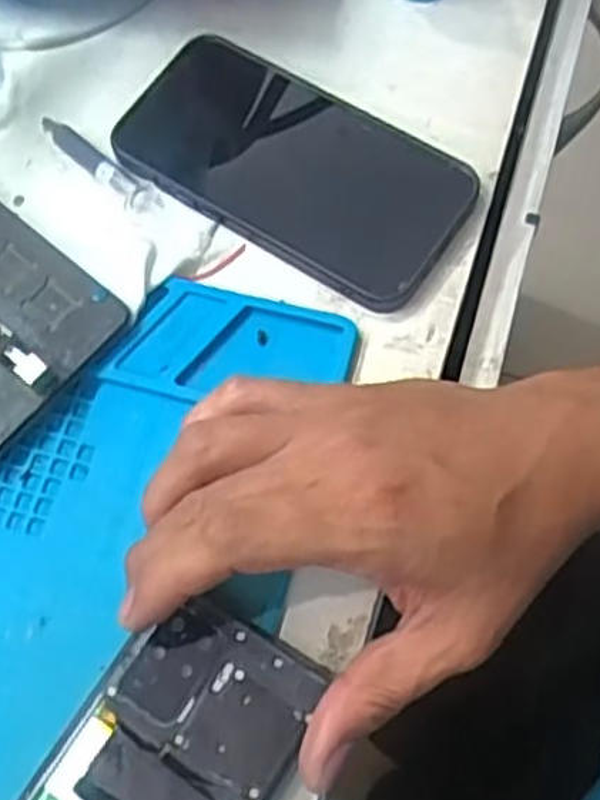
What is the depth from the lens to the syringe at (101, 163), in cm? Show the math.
Edges: (41, 122), (160, 207)
Actual size across the view ≈ 6.3 cm
Apparent size = √((160 − 41)² + (207 − 122)²) = 146 px
Focal length ≈ 930 px
Distance from the camera = focal length × actual size ÷ apparent size = 930 × 6.3 ÷ 146 = 40.1 cm
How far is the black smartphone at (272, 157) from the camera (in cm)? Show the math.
Edges: (153, 80), (446, 250)
Actual size across the view ≈ 14.4 cm
Apparent size = √((446 − 153)² + (250 − 80)²) = 339 px
Distance from the camera = focal length × actual size ÷ apparent size = 930 × 14.4 ÷ 339 = 39.5 cm
